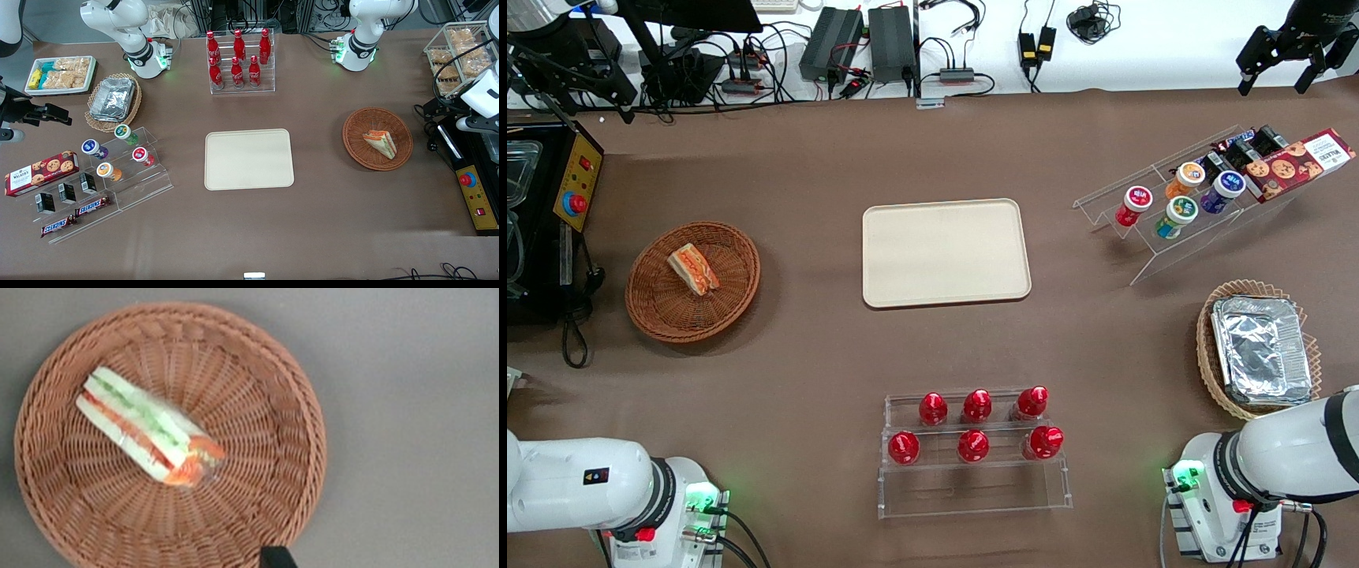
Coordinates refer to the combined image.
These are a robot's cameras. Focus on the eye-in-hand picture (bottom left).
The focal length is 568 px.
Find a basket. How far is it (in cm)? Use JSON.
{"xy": [280, 381], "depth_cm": 53.1}
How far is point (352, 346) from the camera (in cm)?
56.6
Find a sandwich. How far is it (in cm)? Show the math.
Location: (151, 425)
Edges: (124, 451), (166, 404)
Size in the image = √((166 − 124)² + (451 − 404)²) = 63 px
Actual size ≈ 5.4 cm
Depth = focal length × actual size ÷ size in the image = 568 × 5.4 ÷ 63 = 48.7 cm
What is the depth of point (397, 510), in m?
0.599
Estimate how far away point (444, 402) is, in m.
0.576
